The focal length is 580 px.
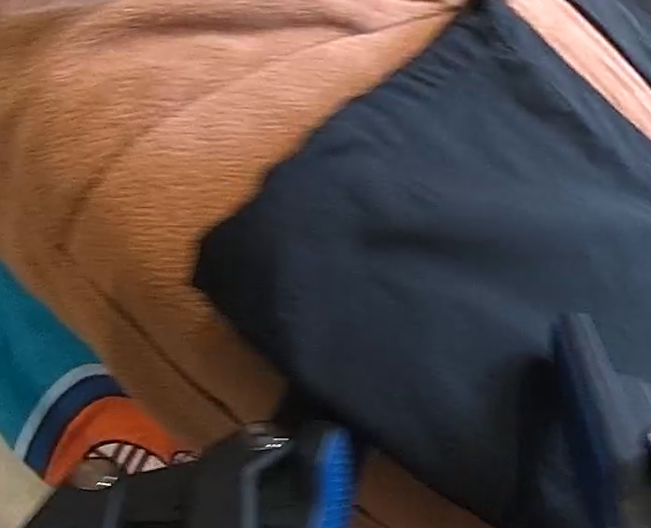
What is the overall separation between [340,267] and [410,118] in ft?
0.192

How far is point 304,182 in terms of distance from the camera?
0.407 feet

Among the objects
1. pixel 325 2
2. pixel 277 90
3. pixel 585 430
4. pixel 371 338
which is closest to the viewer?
pixel 585 430

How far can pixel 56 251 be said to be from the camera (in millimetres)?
125

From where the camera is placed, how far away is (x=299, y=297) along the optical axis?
0.110 meters

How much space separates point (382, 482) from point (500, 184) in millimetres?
88

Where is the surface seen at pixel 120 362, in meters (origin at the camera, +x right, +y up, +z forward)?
(-0.050, -0.025, 0.134)

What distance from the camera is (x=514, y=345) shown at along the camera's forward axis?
0.125m

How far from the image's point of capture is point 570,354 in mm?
102

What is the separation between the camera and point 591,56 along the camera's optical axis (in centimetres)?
28.1

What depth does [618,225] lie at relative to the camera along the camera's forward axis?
0.593 feet

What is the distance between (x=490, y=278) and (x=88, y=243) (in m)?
0.093

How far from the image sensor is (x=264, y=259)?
11.1 cm

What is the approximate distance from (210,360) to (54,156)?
0.175 ft

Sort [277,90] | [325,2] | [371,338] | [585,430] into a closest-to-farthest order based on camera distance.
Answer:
1. [585,430]
2. [371,338]
3. [277,90]
4. [325,2]

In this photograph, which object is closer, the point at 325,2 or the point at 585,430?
the point at 585,430

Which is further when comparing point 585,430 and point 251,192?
point 251,192

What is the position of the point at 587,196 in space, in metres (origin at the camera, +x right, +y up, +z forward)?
(0.088, 0.022, 0.181)

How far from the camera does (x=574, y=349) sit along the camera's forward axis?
10.3 cm

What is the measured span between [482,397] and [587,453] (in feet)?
0.109

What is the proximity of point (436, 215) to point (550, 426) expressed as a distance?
0.056 metres

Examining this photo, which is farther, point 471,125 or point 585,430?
point 471,125

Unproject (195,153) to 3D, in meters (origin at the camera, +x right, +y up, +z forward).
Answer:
(-0.028, 0.022, 0.119)
